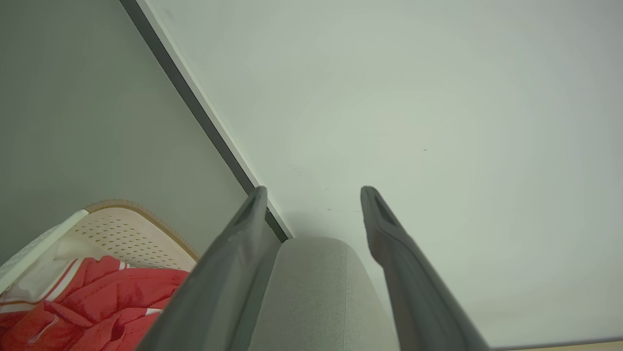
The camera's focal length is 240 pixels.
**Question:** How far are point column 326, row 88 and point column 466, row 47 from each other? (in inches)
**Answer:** 12.5 in

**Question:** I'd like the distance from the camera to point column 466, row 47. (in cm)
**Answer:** 50.0 cm

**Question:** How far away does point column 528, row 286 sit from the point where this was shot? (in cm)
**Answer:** 85.4 cm

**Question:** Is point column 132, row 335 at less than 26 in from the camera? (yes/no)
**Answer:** yes

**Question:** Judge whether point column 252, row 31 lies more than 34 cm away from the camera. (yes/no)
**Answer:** yes

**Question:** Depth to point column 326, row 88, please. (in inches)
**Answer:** 22.9 in

